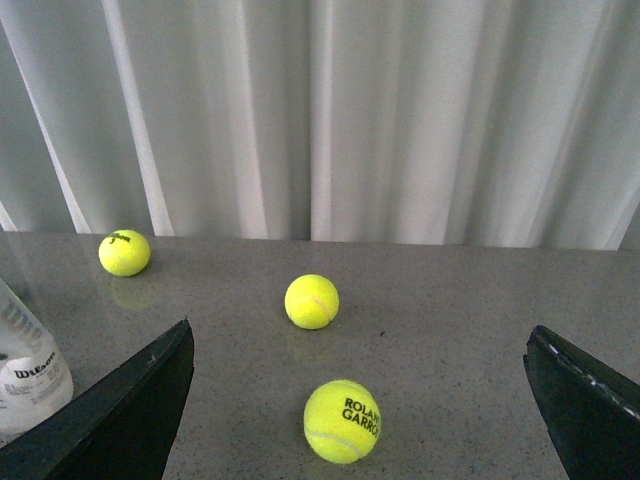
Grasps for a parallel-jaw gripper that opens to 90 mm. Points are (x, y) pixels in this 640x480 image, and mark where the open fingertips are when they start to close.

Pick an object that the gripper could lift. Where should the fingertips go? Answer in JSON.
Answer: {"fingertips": [[281, 294], [344, 312]]}

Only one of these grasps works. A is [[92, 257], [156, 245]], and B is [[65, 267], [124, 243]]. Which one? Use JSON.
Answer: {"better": "A", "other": "slips"}

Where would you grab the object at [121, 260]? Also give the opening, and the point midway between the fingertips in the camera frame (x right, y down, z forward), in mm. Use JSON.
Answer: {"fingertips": [[94, 263], [150, 241]], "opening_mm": 87, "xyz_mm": [-296, 11, 596]}

